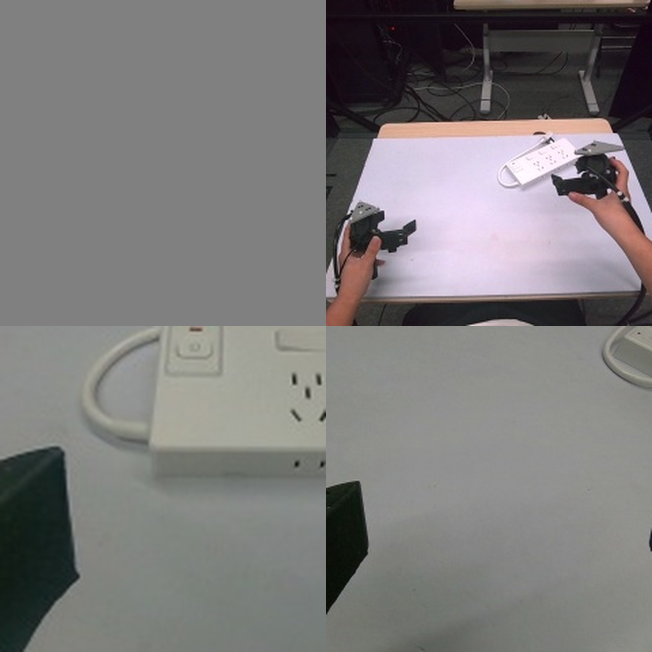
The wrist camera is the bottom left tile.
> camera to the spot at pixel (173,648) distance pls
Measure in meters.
0.241 meters
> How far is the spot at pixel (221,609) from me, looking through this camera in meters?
0.247 meters
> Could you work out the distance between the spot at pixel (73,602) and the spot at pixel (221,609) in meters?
0.063 meters
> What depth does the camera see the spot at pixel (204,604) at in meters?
0.248 meters
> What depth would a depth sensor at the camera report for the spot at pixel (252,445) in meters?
0.258 meters
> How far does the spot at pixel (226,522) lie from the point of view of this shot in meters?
0.267 meters
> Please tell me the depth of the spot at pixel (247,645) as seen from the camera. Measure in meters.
0.238 meters
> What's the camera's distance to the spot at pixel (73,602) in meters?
0.256 meters
